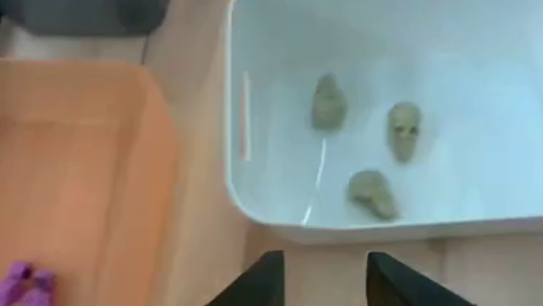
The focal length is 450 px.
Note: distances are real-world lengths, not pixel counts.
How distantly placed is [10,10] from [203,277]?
0.780 ft

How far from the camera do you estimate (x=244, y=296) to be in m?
0.077

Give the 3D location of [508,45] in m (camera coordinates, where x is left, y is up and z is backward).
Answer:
(-0.151, 0.068, -0.287)

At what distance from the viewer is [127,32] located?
347mm

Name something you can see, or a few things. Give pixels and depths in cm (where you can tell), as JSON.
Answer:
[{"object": "white tray", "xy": [450, 210]}, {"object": "orange tray", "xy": [99, 159], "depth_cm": 31.4}]

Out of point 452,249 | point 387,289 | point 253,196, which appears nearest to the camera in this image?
point 387,289

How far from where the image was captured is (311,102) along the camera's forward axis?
30.1cm

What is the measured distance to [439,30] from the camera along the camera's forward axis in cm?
28.3

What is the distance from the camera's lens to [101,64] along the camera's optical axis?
0.862 feet

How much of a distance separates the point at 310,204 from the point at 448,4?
0.141 metres

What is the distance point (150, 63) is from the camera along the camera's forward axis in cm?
33.9

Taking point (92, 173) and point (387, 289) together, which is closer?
point (387, 289)

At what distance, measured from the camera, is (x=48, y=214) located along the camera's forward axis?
303 mm

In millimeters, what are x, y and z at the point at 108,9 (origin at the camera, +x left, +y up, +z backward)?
(111, 98, -321)

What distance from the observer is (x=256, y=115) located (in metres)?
0.267

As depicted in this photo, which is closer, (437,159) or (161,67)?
(437,159)

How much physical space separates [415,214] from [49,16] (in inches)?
11.34

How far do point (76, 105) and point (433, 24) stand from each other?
0.776ft
